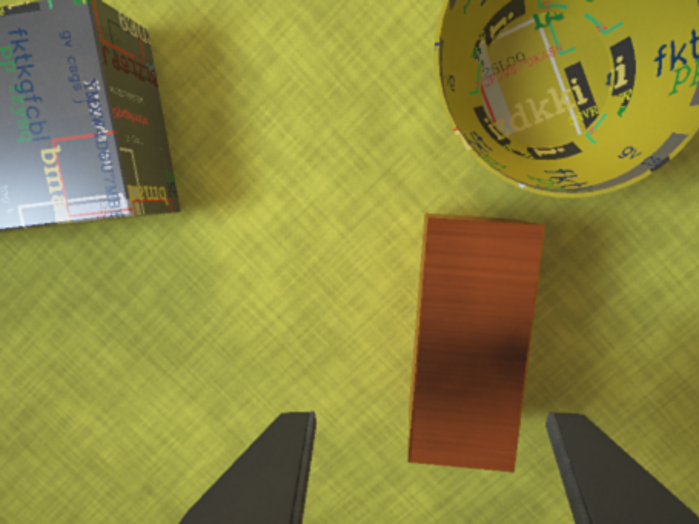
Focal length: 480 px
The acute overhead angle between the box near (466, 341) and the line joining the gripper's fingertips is 86°.
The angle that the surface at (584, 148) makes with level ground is 55°.
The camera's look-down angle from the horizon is 79°.
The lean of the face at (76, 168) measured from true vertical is 90°.
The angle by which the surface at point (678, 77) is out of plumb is 24°.
